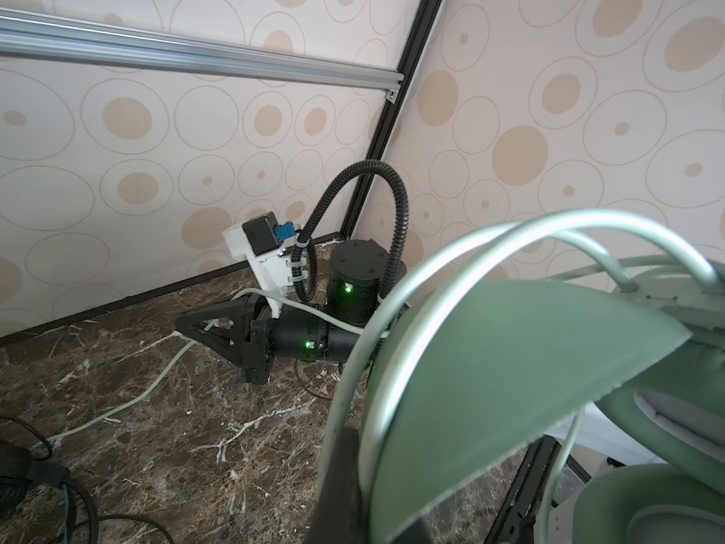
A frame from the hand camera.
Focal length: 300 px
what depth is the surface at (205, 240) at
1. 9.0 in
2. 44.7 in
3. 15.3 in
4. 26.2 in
4
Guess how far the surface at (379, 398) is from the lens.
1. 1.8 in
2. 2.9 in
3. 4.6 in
2
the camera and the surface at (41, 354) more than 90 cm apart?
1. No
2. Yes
1
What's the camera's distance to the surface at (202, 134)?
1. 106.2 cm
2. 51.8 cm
2
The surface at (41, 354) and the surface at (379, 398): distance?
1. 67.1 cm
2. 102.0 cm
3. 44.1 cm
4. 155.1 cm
1
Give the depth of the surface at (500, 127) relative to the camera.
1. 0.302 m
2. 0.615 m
2
